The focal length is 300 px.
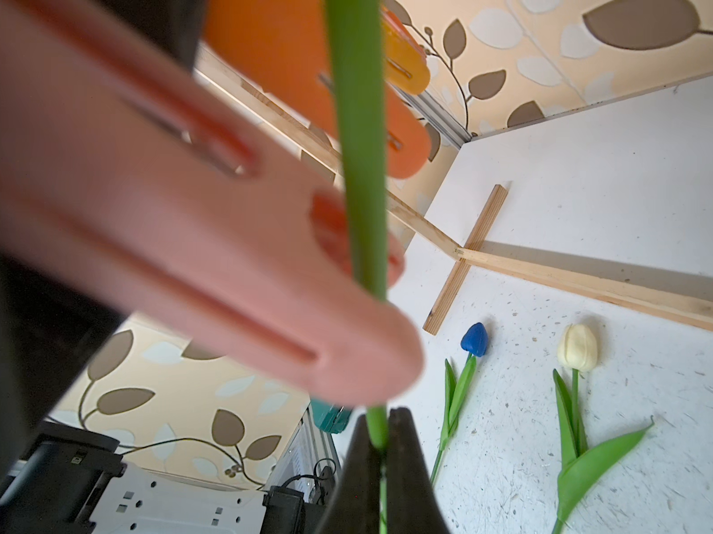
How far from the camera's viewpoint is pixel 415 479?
7.0 centimetres

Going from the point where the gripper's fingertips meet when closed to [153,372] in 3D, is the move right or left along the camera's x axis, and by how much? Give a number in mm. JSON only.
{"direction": "left", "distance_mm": 444}

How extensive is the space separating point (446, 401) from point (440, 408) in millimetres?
24

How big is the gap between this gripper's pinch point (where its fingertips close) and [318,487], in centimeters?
59.7

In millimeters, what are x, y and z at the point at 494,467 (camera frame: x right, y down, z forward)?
(156, 210, 330)

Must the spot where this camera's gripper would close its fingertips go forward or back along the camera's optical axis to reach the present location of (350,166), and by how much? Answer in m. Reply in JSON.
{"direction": "back", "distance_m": 0.052}

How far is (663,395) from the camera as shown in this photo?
0.232 m

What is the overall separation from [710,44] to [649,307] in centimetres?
27.9

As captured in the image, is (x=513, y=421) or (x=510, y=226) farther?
(x=510, y=226)

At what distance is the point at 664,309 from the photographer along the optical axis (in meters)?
0.227

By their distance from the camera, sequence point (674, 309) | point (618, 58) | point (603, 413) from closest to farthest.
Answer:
point (674, 309), point (603, 413), point (618, 58)

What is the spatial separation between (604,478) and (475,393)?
15.7 centimetres

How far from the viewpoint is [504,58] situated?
460 mm

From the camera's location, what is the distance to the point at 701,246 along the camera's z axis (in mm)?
248

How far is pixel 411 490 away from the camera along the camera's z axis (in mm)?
68

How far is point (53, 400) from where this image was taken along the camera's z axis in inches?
2.78

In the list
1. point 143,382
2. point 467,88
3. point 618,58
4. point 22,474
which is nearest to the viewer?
point 22,474

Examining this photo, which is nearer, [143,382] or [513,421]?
[513,421]

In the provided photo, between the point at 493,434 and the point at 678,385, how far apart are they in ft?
0.601

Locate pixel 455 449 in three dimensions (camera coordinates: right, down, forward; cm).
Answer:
(12.9, 22.0, 38.1)

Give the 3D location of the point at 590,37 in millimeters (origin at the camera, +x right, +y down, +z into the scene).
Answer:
(295, -271, 350)

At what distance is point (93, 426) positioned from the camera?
0.683 metres

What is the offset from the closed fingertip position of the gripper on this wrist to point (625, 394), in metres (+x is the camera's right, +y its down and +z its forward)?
(0.235, 0.059, 0.158)

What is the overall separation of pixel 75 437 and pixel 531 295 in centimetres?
54.5

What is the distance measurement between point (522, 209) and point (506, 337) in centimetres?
19.7

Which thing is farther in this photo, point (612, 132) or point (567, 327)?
point (612, 132)

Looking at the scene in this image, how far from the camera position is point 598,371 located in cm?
27.9
